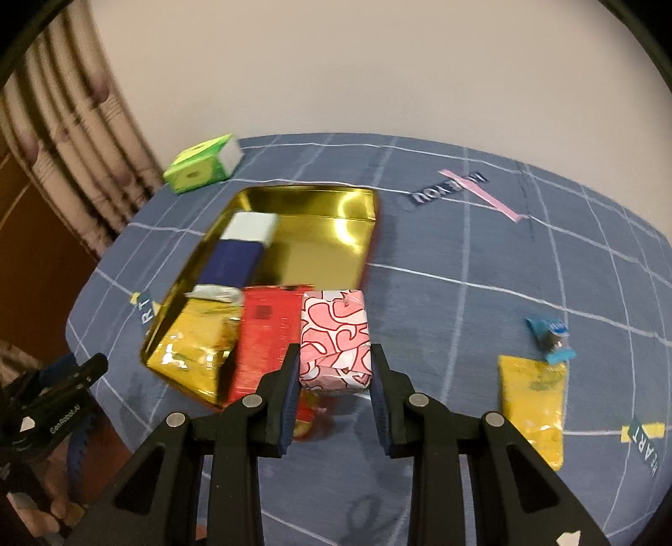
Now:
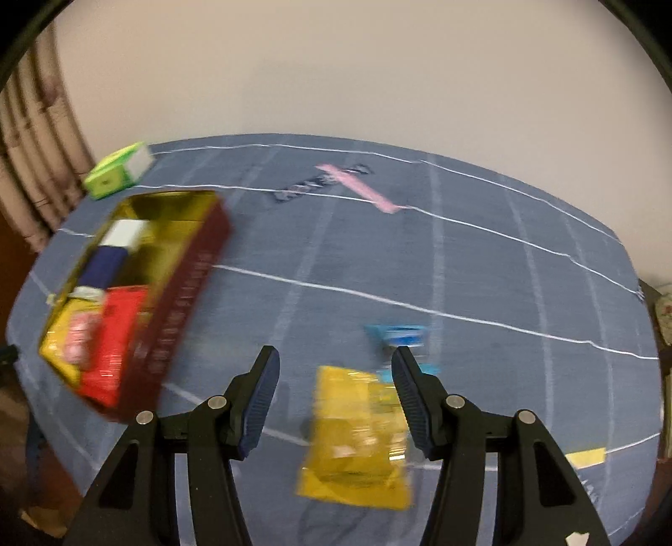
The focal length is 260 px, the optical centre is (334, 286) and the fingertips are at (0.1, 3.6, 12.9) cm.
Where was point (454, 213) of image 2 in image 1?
[558, 222]
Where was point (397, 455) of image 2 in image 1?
[561, 423]
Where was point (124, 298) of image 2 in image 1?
[278, 298]
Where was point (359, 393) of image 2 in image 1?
[533, 378]
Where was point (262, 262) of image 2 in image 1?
[420, 262]
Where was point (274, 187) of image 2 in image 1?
[406, 190]
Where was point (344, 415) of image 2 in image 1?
[525, 395]
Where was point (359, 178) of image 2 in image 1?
[479, 186]
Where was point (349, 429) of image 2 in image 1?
[529, 407]
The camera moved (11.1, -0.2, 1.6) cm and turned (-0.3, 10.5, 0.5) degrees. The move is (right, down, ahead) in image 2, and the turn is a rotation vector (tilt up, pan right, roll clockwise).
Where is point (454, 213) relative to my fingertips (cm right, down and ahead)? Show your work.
In image 1: (558, 222)
Lens distortion: too large to triangulate
Depth ≈ 28.2 cm
Right of the camera ≈ 14.5 cm
Down from the camera ≈ -8.8 cm
From the fingertips = (right, down, depth) − fingertips = (14.5, -8.8, 28.2) − (0.1, 3.6, 12.9) = (14.4, -12.4, 15.3) cm
Would the fingertips close on that exact spot? no
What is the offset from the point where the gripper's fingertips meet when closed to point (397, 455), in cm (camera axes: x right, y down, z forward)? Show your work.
In image 1: (561, 423)
Lens distortion: too large to triangulate
Depth ≈ 13.5 cm
Right of the camera ≈ 4.0 cm
Down from the camera ≈ 10.7 cm
From the fingertips = (right, down, depth) − fingertips = (4.0, 10.7, 13.5) − (0.1, 3.6, 12.9) = (3.9, 7.1, 0.6) cm
Would the fingertips close on that exact spot? no
